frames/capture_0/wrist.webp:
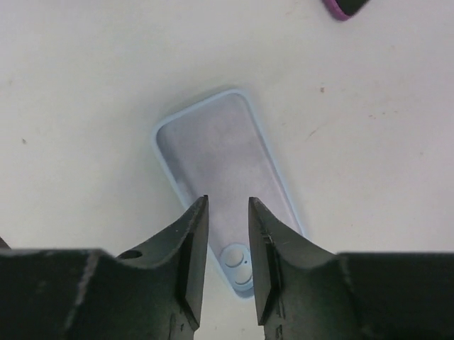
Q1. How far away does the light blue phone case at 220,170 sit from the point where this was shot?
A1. 204 millimeters

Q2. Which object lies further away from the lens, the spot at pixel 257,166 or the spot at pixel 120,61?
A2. the spot at pixel 257,166

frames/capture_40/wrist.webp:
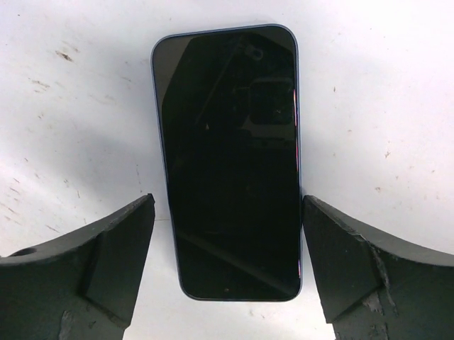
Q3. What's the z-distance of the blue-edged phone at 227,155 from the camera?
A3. 146 millimeters

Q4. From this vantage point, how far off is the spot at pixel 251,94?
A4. 137 millimeters

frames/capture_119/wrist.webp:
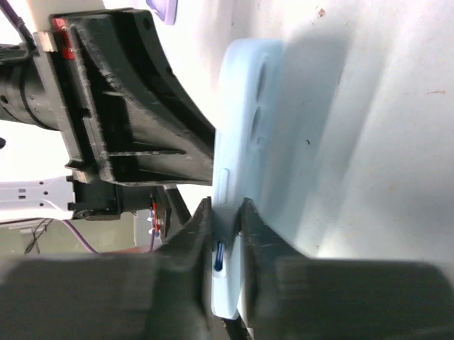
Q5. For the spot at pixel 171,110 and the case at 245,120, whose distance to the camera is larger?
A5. the spot at pixel 171,110

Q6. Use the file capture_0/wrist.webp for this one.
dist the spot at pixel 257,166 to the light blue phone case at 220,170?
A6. 30 millimeters

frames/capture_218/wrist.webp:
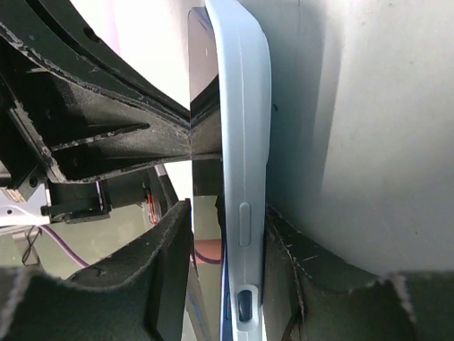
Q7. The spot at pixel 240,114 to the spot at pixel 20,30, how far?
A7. 103 millimeters

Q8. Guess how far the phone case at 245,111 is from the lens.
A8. 98 millimeters

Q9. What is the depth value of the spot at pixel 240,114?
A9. 98 millimeters

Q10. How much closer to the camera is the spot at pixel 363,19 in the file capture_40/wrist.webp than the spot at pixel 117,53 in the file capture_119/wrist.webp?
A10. 25 millimeters

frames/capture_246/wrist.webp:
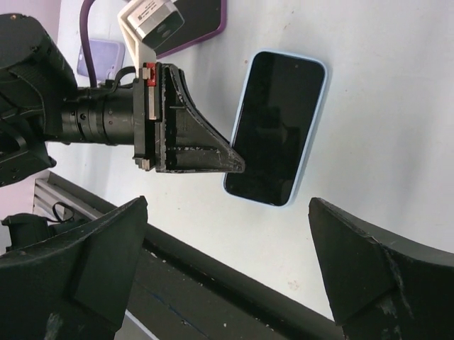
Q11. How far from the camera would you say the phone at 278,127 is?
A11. 287 millimeters

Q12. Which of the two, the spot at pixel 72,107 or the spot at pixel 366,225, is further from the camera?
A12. the spot at pixel 72,107

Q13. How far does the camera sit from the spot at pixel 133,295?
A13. 457 millimeters

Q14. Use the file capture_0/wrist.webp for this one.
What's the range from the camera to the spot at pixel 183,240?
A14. 89 millimeters

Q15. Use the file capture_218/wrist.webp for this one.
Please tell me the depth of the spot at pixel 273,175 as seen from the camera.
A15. 136 millimeters

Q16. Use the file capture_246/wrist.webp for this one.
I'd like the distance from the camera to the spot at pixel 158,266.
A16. 419 millimeters

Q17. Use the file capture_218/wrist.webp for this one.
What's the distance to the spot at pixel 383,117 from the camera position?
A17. 76 millimeters

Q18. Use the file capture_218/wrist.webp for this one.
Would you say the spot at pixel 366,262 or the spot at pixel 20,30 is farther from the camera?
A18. the spot at pixel 20,30

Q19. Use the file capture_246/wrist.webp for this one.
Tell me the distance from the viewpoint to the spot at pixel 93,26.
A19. 556 millimeters

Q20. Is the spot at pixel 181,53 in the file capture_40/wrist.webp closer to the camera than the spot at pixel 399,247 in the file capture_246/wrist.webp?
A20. no

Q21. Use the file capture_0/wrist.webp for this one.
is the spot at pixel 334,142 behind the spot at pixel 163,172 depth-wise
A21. yes

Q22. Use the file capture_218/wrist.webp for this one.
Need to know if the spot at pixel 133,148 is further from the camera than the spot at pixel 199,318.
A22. no

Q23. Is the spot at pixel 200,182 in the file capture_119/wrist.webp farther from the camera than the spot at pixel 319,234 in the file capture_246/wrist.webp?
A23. yes

